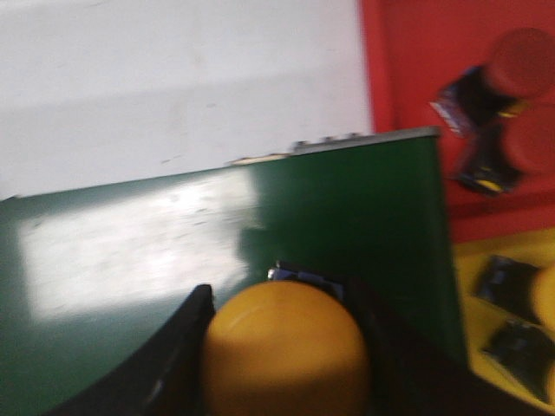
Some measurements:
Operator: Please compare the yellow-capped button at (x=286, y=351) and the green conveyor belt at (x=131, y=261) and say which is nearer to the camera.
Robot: The yellow-capped button.
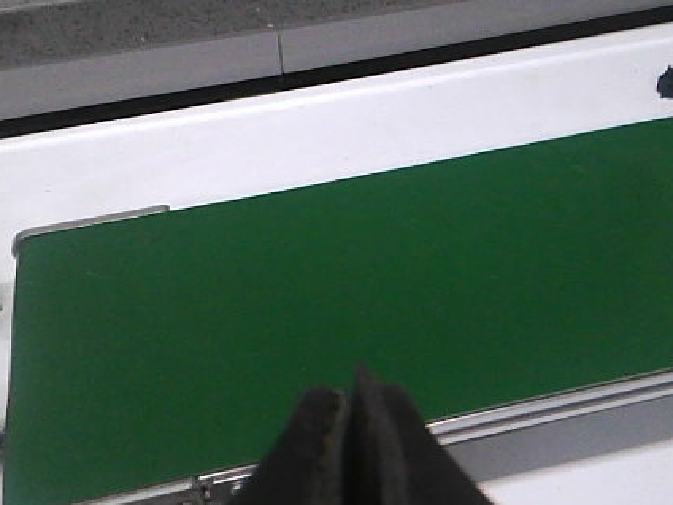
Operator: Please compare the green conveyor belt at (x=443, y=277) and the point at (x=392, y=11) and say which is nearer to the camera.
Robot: The green conveyor belt at (x=443, y=277).
